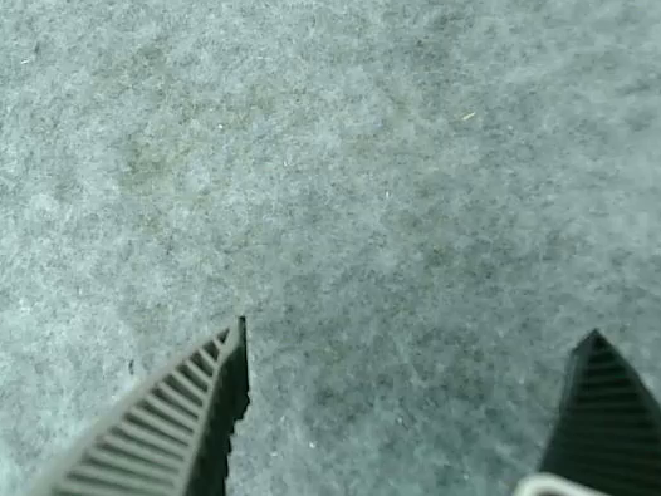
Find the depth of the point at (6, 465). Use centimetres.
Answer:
17.3
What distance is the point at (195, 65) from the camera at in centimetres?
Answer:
18.7
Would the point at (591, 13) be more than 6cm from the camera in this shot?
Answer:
yes
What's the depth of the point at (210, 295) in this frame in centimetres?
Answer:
16.7
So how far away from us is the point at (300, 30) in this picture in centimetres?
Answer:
17.9
